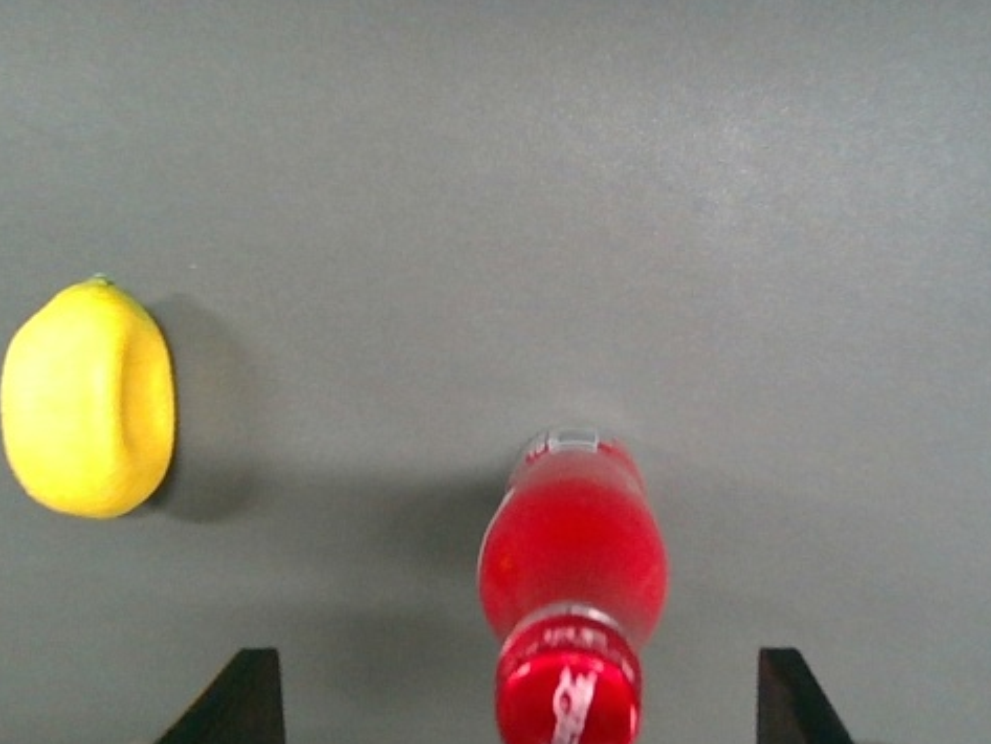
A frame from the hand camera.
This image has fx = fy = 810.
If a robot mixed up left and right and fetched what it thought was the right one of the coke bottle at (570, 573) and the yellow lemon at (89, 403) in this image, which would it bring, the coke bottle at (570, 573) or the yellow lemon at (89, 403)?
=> the yellow lemon
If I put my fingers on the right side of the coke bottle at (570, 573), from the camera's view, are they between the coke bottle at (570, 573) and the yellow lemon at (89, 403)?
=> no
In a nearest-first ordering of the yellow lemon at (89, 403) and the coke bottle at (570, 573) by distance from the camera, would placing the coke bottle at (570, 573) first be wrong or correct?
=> correct
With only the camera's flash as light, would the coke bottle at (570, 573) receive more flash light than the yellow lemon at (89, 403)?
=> yes
